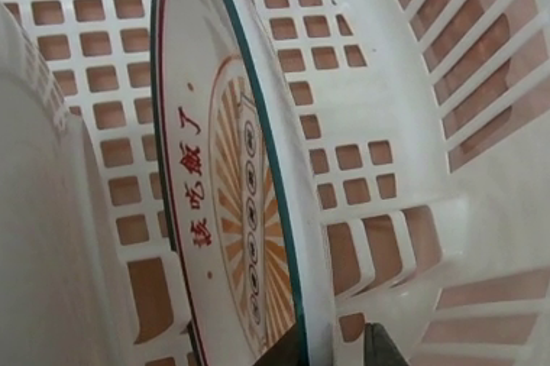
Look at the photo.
Question: If the robot shifts sideways to the camera's left, does it go toward or away from the dish rack seen at <463, 96>?
Answer: away from

Question: If this photo were printed and then turned round through a half circle, which side would the dish rack seen at <463, 96> be on, right or left?
Answer: left

